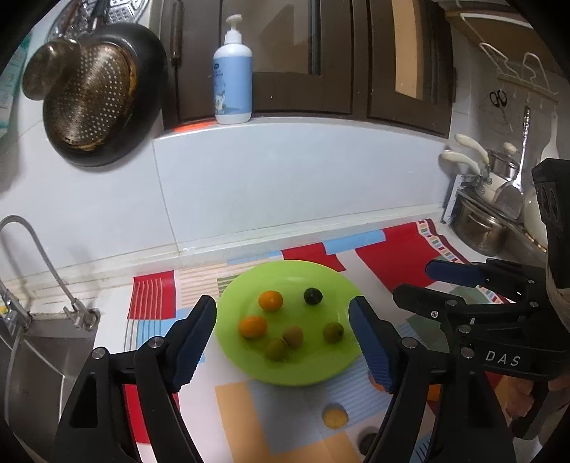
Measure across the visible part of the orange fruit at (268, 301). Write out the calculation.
Actual size ≈ 3.5 cm
Edge pixels: (258, 301), (283, 301)
Apparent size = 283 - 258 = 25 px
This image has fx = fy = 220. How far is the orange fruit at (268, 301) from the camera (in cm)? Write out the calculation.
Depth = focal length * actual size / apparent size = 220 * 3.5 / 25 = 30.8 cm
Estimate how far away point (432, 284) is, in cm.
35.2
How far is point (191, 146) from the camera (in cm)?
27.9
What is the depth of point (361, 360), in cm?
24.6
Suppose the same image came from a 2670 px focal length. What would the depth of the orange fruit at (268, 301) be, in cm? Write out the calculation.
Depth = focal length * actual size / apparent size = 2670 * 3.5 / 25 = 373.8 cm
